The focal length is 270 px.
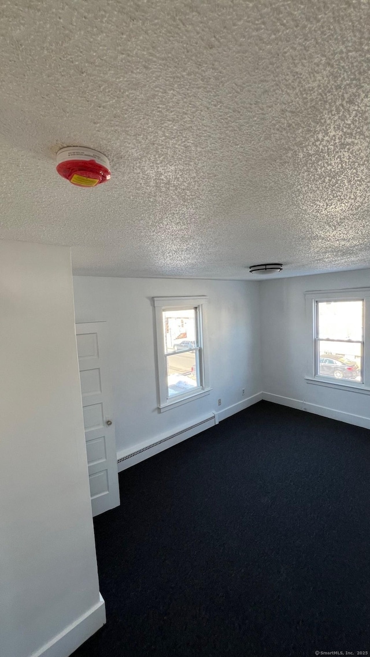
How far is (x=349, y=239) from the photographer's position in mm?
1793

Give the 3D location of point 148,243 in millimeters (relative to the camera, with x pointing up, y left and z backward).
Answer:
(508, 217, -1649)

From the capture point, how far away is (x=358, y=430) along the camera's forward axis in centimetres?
423

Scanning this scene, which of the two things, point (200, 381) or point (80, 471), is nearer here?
point (80, 471)

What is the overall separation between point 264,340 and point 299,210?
14.9ft

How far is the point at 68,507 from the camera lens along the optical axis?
5.39 ft

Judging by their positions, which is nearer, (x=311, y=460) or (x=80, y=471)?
(x=80, y=471)

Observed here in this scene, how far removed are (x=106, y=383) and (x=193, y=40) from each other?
2.77m

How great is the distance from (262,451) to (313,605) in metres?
1.93

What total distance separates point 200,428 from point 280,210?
388 cm

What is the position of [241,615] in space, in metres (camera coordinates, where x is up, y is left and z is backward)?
(-1.96, -0.38, -1.87)

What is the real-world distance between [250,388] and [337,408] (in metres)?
1.51

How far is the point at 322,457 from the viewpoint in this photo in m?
3.60

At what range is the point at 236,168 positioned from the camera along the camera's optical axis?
0.75 m

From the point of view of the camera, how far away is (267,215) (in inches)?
46.9

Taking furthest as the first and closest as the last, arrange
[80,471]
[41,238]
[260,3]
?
1. [80,471]
2. [41,238]
3. [260,3]

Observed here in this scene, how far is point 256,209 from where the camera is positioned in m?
1.10

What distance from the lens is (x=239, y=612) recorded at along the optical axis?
6.21 ft

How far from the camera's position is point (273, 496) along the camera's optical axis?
2.96 m

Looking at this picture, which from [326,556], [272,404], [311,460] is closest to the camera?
[326,556]

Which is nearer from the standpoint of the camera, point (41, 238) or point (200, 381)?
point (41, 238)

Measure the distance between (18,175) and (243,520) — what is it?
3147mm

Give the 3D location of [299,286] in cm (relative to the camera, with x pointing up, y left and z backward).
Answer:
(73, -201, -481)
